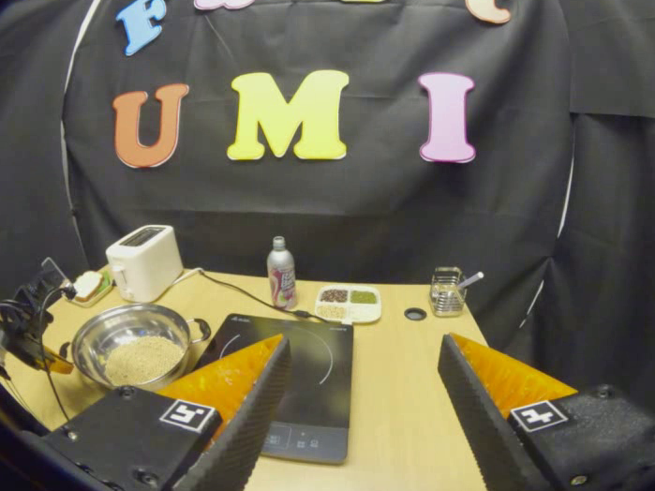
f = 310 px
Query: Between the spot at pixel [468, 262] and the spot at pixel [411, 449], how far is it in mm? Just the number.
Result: 670
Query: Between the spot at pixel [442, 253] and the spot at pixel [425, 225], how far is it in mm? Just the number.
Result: 115
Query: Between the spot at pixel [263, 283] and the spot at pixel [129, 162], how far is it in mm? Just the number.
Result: 660
